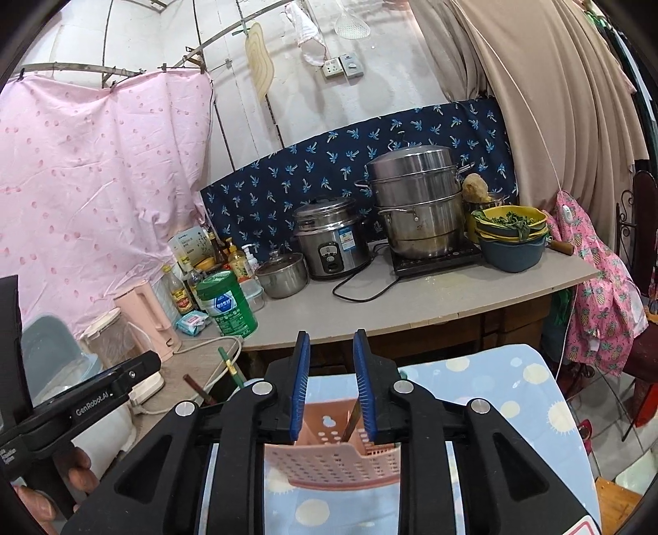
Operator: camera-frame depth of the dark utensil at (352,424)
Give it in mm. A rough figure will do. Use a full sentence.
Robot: The depth at the dark utensil at (352,424) is 216 mm.
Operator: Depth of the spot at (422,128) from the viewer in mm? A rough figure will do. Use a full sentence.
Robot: Looking through the camera, the spot at (422,128) is about 870 mm away.
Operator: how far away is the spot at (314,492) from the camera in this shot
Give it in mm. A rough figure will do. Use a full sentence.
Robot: Relative to the camera, the spot at (314,492) sits at a depth of 278 mm.
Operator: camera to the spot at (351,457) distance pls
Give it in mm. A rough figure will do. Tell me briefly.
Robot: The spot at (351,457) sits 230 mm from the camera.
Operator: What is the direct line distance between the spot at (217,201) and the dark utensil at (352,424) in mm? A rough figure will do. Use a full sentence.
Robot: Measured point to point, the spot at (217,201) and the dark utensil at (352,424) are 1219 mm apart.
